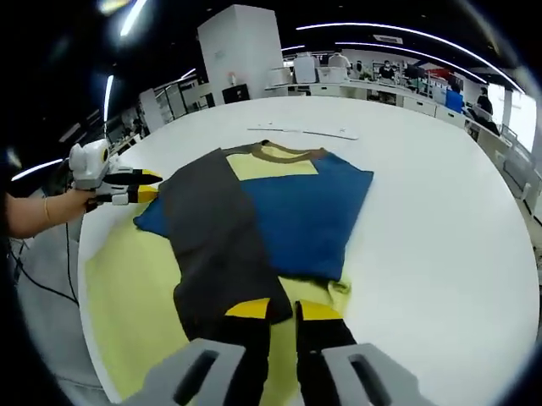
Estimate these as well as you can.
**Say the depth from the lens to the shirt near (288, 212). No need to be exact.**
18 cm.

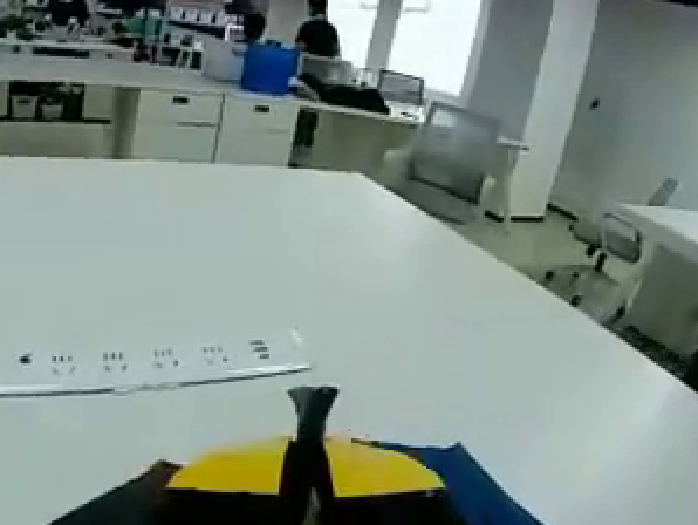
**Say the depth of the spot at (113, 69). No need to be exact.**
227 cm.

